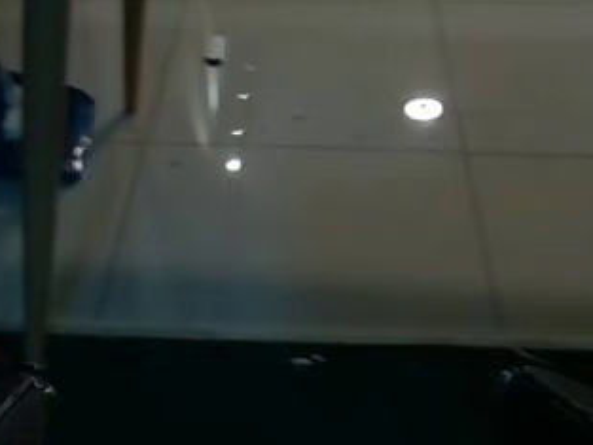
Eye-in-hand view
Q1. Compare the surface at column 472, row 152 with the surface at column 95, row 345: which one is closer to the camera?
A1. the surface at column 95, row 345

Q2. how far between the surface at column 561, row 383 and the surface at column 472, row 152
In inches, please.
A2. 49.9 in

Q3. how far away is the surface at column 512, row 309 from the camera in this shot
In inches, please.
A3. 42.5 in

